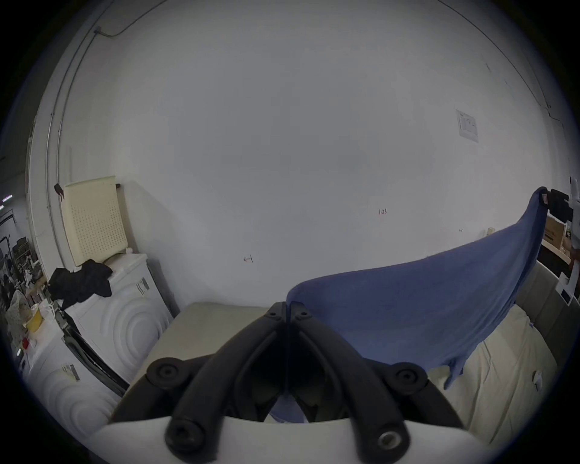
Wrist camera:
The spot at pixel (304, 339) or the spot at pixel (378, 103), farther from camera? the spot at pixel (378, 103)
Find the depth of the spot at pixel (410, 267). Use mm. approx. 140 mm
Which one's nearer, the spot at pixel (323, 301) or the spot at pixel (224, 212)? the spot at pixel (323, 301)
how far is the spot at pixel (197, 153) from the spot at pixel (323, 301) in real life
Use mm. approx. 799 mm
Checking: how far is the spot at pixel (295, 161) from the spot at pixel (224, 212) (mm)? approx. 383 mm
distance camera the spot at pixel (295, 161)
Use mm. approx. 648 mm
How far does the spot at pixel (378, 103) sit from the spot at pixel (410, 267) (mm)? approx. 754 mm
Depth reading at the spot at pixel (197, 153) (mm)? approx. 648 mm
